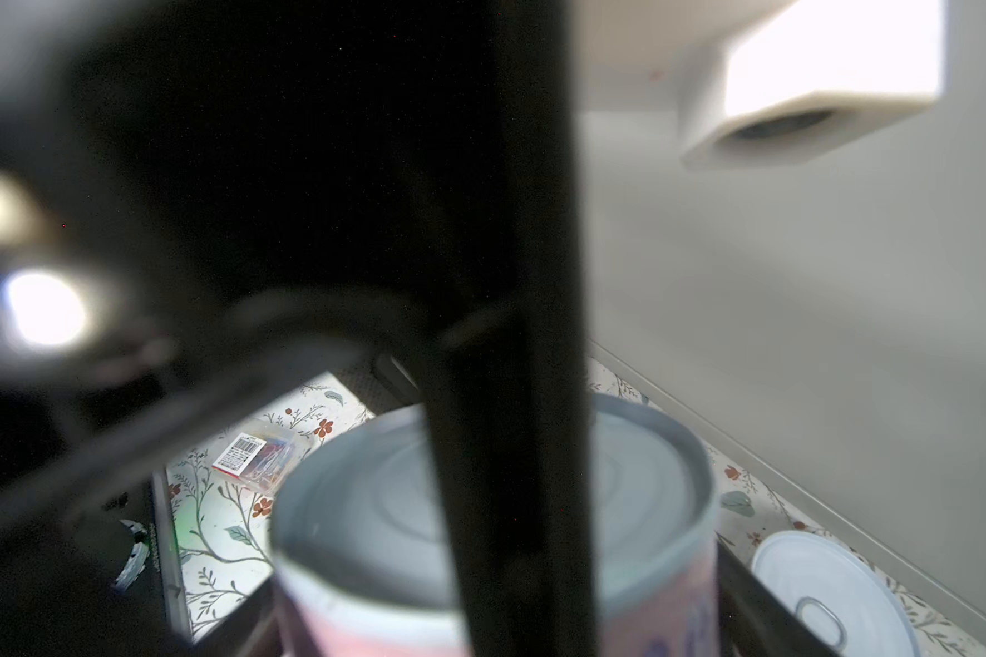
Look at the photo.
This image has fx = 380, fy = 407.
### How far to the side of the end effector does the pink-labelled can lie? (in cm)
1.8 to the left

